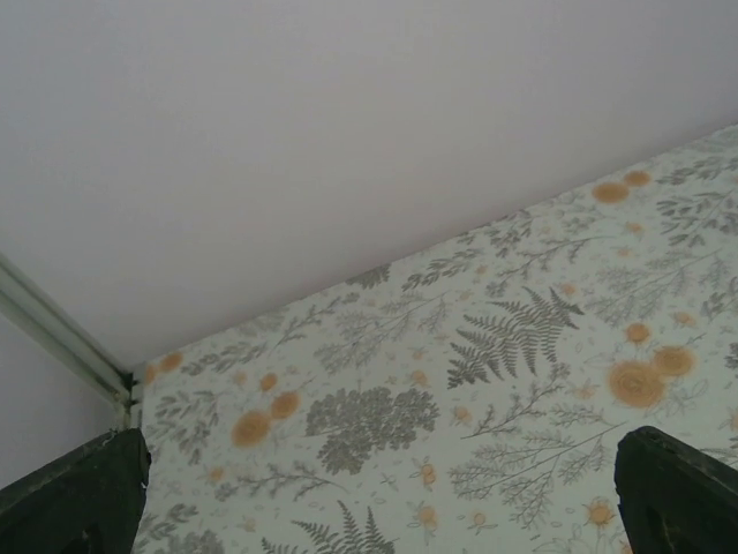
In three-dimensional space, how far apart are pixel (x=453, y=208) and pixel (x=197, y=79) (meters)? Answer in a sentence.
Pixel (x=197, y=79) lies at a distance from pixel (x=453, y=208) of about 0.318m.
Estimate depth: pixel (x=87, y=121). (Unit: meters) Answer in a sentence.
Pixel (x=87, y=121) is at a depth of 0.430m.
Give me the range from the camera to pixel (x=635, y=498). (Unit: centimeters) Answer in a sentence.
The camera sees pixel (x=635, y=498) at a depth of 8.7cm.
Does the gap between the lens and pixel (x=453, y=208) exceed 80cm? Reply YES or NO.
NO.
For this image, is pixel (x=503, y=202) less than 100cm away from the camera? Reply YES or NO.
YES.
